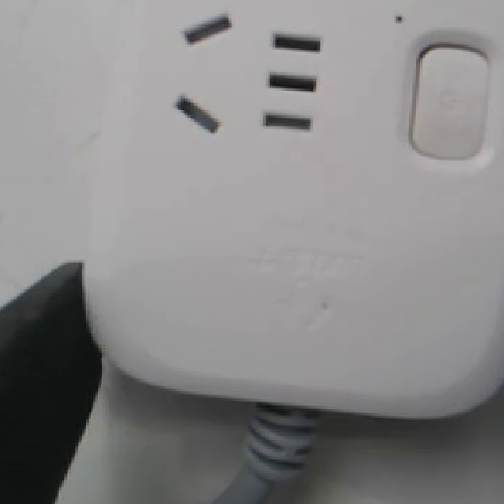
In this image, is the power strip less than 2 centimeters from the tips of the fingers? No
